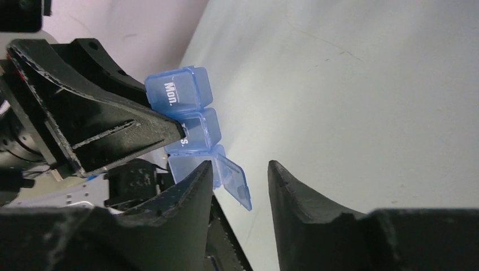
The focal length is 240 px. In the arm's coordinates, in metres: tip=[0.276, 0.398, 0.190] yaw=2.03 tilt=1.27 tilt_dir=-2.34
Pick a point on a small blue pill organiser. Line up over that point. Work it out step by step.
Small blue pill organiser: pixel (178, 88)
Going straight down, the gripper lands at: (240, 164)
Offset right in the picture ≈ -0.022 m
Offset up in the picture ≈ 0.048 m
Picture right, in the arm's axes = (cos(yaw), sin(yaw)) = (cos(2.03), sin(2.03)) = (-0.443, 0.896)
Picture up, in the arm's axes = (-sin(yaw), cos(yaw)) = (-0.896, -0.443)
Move = offset right * picture right + offset up * picture up = -0.022 * (-0.443, 0.896) + 0.048 * (-0.896, -0.443) = (-0.033, -0.041) m
Target = tip + move = (0.276, 0.398) + (-0.033, -0.041) = (0.243, 0.357) m
Distance to move = sqrt((-0.033)^2 + (-0.041)^2) = 0.053 m
Lined up to begin with (within 0.02 m)? 0.053 >= 0.02, so no
